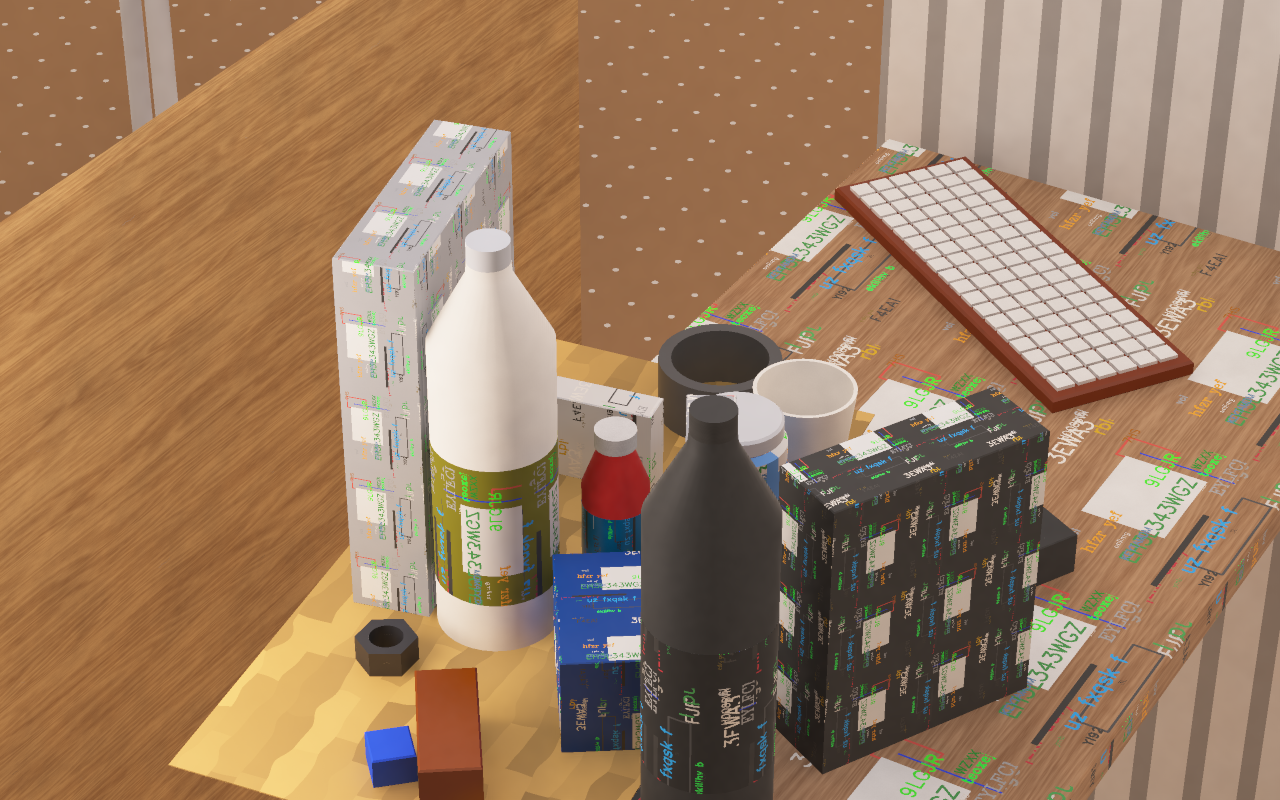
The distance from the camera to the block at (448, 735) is 207 centimeters.
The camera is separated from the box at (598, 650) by 209 centimeters.
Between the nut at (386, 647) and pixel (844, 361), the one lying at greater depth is pixel (844, 361).
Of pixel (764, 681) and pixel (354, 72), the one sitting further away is pixel (354, 72).
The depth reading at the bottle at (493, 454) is 212 centimeters.
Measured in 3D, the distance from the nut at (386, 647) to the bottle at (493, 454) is 17 centimeters.
